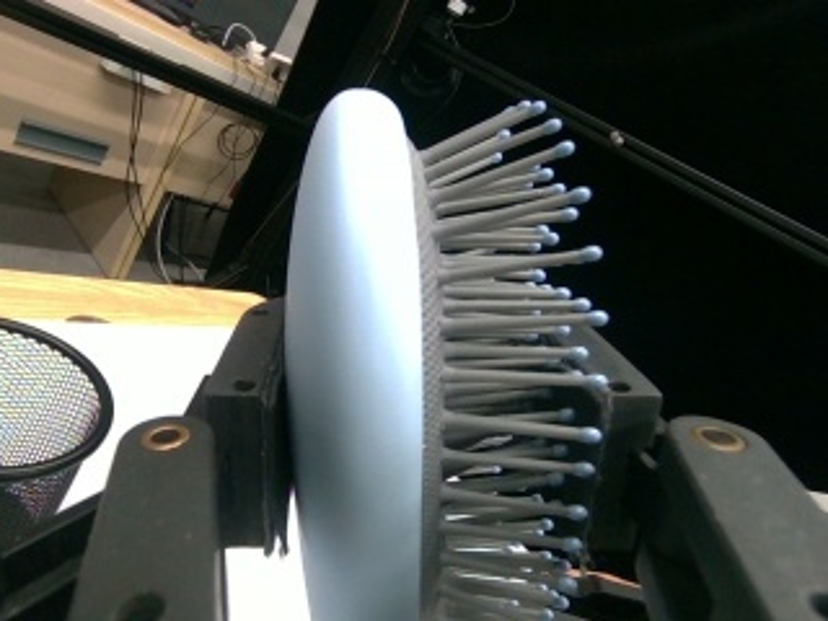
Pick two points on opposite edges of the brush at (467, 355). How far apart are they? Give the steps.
Physical span: about 4.5 cm
Edges: (285, 355), (586, 355)
Apparent span = 586 - 285 = 301 px
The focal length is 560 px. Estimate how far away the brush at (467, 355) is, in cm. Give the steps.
Depth = focal length * physical span / apparent span = 560 * 4.5 / 301 = 8.4 cm
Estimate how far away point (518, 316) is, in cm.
8.8
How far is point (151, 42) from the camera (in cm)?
129.0
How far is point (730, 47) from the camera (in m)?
1.02
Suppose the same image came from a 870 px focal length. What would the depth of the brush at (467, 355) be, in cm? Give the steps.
Depth = focal length * physical span / apparent span = 870 * 4.5 / 301 = 13.0 cm
